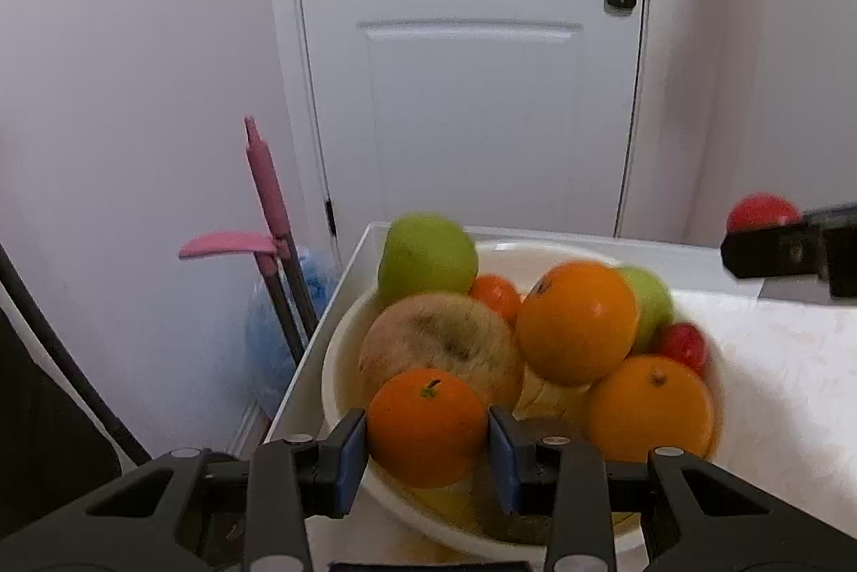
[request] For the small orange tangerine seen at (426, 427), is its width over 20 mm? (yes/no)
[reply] Yes.
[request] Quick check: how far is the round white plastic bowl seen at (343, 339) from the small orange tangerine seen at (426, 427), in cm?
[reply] Somewhere around 13.0 cm.
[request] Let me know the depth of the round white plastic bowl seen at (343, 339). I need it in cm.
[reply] The depth is 25.3 cm.
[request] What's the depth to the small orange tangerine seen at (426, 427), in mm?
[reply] That's 130 mm.
